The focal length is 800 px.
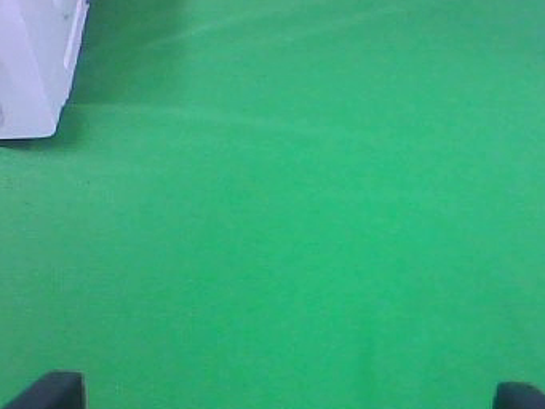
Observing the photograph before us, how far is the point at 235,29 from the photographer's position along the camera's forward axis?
62.8 centimetres

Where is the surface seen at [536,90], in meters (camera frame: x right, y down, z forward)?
(0.190, -0.082, 0.574)

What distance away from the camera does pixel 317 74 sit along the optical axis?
1.938 ft

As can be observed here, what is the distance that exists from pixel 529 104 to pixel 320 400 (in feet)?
0.918

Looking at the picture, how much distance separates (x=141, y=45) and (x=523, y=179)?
0.299 meters

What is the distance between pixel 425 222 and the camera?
49.0cm

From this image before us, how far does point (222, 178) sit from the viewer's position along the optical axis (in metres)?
0.519

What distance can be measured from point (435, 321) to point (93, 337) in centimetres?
18.9

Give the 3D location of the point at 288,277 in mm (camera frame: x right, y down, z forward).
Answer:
(9, 42, 464)

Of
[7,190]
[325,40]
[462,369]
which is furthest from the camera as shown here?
[325,40]

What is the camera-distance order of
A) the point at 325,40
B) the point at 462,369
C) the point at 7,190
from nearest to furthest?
the point at 462,369 < the point at 7,190 < the point at 325,40

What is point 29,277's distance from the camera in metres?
0.466

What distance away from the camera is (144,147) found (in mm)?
539

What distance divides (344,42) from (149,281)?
26.1 cm

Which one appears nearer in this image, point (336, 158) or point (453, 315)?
point (453, 315)

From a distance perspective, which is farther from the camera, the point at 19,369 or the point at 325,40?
the point at 325,40

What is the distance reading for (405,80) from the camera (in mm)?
584

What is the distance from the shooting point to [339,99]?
0.570m

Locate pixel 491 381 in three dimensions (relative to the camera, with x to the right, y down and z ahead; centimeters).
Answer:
(11.5, 9.3, 41.6)

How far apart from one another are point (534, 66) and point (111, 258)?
13.43 inches

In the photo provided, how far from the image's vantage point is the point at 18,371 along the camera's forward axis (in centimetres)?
42.5

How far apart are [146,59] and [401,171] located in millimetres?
215
